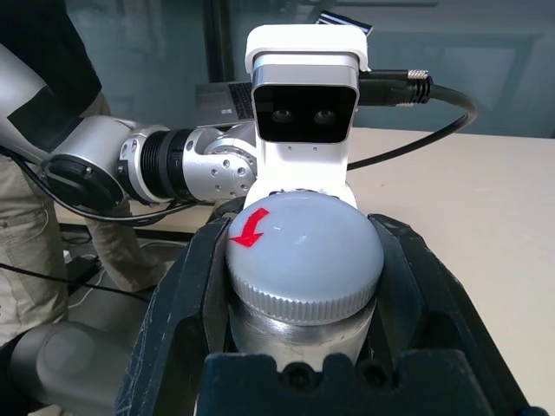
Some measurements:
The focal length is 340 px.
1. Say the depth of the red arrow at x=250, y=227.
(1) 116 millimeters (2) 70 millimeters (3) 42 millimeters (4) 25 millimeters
(1)
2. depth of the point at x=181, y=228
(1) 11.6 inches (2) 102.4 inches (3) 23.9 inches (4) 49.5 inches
(4)
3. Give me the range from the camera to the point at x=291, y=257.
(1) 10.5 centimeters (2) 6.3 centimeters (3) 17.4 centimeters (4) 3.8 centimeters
(1)
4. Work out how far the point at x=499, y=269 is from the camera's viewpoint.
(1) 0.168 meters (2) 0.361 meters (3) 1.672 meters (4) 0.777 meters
(2)
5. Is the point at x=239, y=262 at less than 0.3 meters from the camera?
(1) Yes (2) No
(1)
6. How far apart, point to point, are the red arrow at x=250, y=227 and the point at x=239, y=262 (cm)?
1.5 centimeters
